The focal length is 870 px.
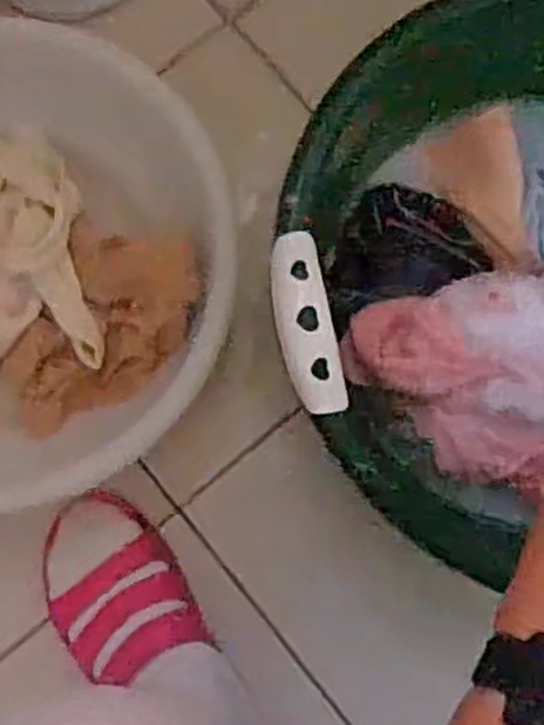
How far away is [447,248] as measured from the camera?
65.1cm

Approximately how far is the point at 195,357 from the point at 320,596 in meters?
0.226

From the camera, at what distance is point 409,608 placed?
70.0cm

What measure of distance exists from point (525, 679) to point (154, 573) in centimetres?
37.0

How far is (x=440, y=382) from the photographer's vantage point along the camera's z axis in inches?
21.98

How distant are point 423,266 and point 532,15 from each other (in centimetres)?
19.1

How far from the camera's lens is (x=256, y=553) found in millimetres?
721

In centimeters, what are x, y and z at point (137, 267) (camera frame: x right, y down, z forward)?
(-10.6, -7.5, 67.3)

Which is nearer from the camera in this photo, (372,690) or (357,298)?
(357,298)

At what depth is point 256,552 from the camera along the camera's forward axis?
2.366ft

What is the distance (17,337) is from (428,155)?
14.25 inches

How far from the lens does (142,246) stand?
0.674 metres

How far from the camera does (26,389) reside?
0.679 meters

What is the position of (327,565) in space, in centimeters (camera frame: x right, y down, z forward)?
(4.4, 16.2, 71.7)

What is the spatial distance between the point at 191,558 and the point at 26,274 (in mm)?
265

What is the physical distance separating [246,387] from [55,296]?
0.565 ft

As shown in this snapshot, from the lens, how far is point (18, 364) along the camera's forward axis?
67.9 centimetres

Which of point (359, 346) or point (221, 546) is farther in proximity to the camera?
point (221, 546)

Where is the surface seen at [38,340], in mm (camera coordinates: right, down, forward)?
(-186, -18, 682)

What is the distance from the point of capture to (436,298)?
59.0 centimetres

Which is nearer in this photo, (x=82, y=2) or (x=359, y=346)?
(x=359, y=346)
